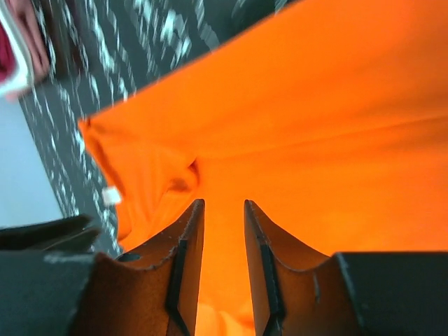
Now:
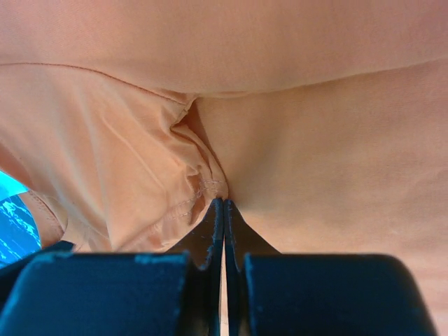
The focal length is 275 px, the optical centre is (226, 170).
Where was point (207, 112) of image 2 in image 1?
[202, 164]
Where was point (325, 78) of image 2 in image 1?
[237, 154]
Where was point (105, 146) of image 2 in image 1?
[163, 177]
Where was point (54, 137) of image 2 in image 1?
[142, 172]
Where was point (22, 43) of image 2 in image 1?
[141, 132]
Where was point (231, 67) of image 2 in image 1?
[209, 148]
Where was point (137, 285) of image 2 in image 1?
on the gripper
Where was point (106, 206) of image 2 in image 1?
[157, 210]
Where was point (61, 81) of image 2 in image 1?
[152, 147]
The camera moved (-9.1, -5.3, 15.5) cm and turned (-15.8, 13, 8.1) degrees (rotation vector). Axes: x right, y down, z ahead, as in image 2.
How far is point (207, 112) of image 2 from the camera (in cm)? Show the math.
Match in image 1: (202, 164)
Lens distortion: small
Corrected for the turn = (202, 164) rotated by (15.8, -13, -8.1) degrees = (127, 92)
Shift in x = 127 - 207 = -80 px
Pixels from centre = 127 - 226 = -99 px
Depth = (focal length × move right - pixels from centre × move ahead) / shift = (275 × (-9.1) - (-99) × 15.5) / (-80) = (-2502.5 - (-1534.5)) / (-80) = -968 / (-80) = 12.1 cm
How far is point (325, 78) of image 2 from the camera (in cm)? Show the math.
Match in image 1: (237, 154)
Lens distortion: small
Corrected for the turn = (237, 154) rotated by (15.8, -13, -8.1) degrees = (164, 77)
Shift in x = 164 - 325 = -161 px
Pixels from centre = 164 - 226 = -62 px
Depth = (focal length × move right - pixels from centre × move ahead) / shift = (275 × (-9.1) - (-62) × 15.5) / (-161) = (-2502.5 - (-961)) / (-161) = -1541.5 / (-161) = 9.6 cm
